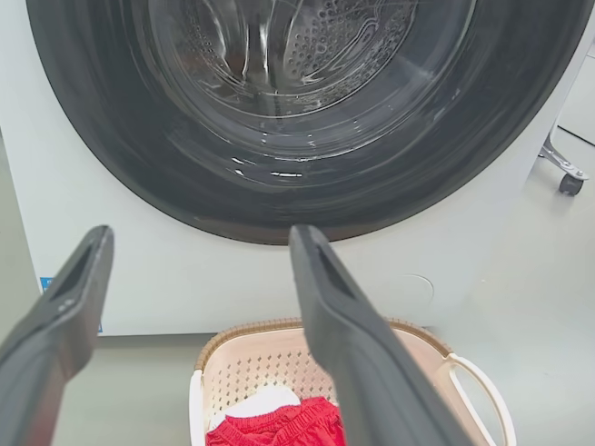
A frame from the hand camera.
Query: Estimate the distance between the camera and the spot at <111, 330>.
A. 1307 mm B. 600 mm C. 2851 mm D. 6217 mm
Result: B. 600 mm
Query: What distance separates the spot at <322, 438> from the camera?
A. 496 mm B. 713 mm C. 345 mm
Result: A. 496 mm
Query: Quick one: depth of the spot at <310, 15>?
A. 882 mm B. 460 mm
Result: B. 460 mm
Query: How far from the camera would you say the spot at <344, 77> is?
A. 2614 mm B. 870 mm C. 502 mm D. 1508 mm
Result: C. 502 mm
